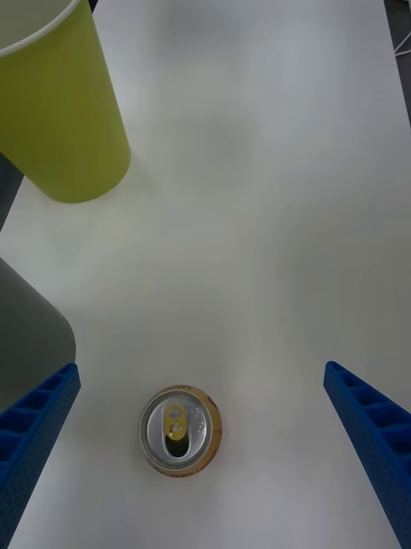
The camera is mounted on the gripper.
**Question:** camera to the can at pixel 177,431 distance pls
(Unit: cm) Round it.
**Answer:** About 25 cm

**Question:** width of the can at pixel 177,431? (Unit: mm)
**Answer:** About 61 mm

